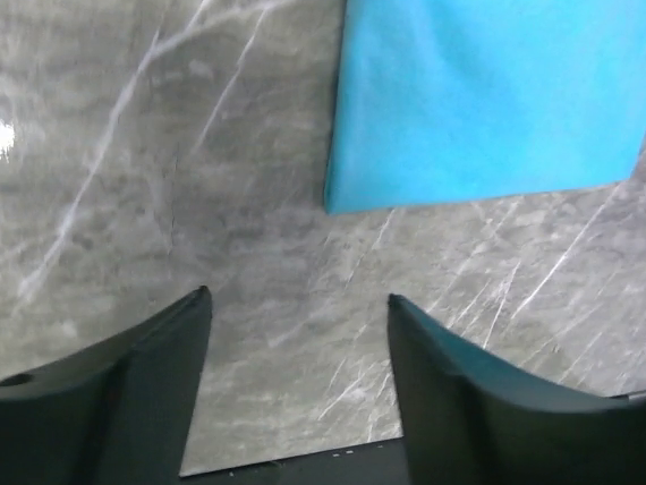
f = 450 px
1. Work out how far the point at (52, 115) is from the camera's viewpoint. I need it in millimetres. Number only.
146
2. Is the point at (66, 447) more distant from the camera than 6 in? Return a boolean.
False
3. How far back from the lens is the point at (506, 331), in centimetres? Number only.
32.3
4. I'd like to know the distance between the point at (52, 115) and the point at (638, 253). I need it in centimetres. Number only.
40.5
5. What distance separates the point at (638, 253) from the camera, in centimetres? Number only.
35.6
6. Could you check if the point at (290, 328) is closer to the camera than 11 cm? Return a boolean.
False
